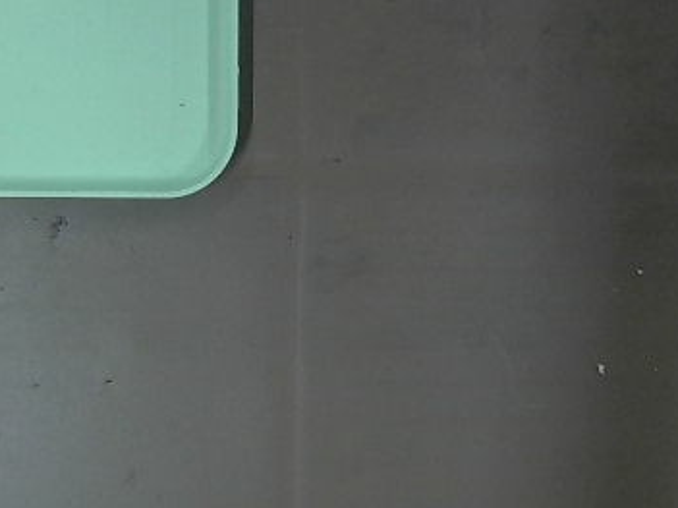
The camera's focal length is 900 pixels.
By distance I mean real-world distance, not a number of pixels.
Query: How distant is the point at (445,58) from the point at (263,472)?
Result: roughly 0.226 metres
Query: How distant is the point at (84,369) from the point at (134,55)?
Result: roughly 0.157 metres
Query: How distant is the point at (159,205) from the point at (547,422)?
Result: roughly 0.228 metres
